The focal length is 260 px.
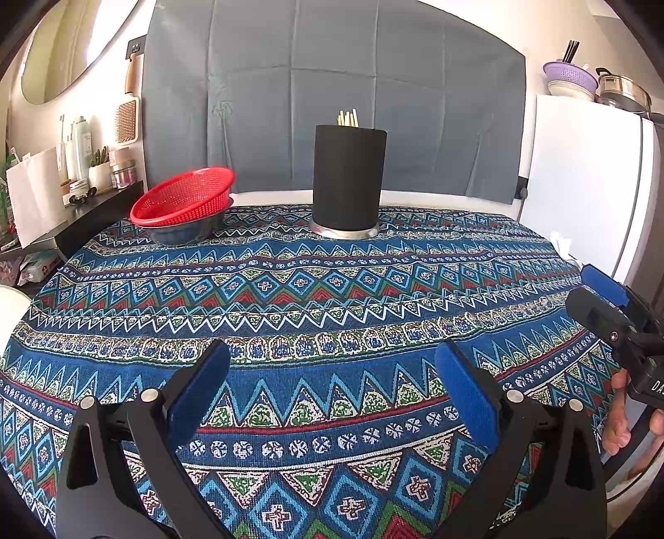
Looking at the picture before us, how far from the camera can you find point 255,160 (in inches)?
21.74

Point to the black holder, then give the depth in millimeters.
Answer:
[350,179], 340 millimeters

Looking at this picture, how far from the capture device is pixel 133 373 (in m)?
0.140

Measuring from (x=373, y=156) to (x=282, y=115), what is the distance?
31.8cm

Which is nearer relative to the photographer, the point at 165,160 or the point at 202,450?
the point at 202,450

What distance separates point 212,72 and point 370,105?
396mm

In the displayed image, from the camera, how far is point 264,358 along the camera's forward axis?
17.5cm

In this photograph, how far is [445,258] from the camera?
0.341 m

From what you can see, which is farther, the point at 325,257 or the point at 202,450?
the point at 325,257

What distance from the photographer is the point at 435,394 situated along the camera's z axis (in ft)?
0.503

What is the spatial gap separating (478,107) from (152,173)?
0.942 metres

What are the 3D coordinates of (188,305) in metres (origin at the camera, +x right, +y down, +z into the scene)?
(-0.139, 0.034, 0.219)

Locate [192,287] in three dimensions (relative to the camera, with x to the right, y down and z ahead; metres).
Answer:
(-0.149, 0.018, 0.246)

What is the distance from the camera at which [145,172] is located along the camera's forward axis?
0.491 meters

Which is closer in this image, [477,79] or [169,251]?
[169,251]

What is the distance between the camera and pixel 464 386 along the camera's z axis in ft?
0.262

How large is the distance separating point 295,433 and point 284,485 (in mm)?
35

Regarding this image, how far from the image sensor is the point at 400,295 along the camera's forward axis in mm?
256
